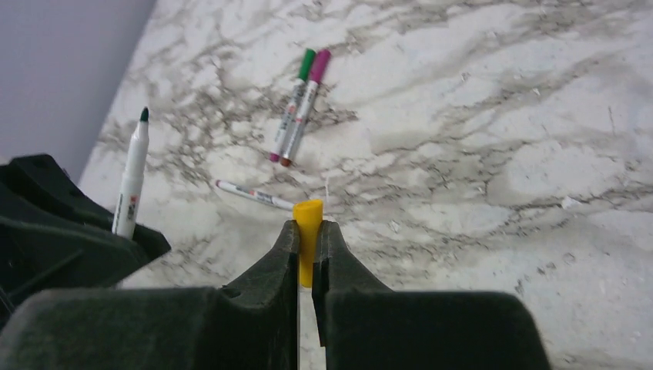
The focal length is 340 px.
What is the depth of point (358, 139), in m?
0.33
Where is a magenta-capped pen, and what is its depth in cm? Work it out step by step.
Position in the image: (323, 57)
Endpoints: (284, 166), (325, 49)
Size in the image = sqrt((325 - 284)**2 + (166 - 49)**2) = 124 px
Physical size ~ 14.2 cm
Distance = focal length * physical size / size in the image = 340 * 14.2 / 124 = 38.9 cm
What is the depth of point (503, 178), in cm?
24.9
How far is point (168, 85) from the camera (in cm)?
55.1
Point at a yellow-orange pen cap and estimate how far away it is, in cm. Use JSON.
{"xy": [306, 210], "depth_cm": 13.9}
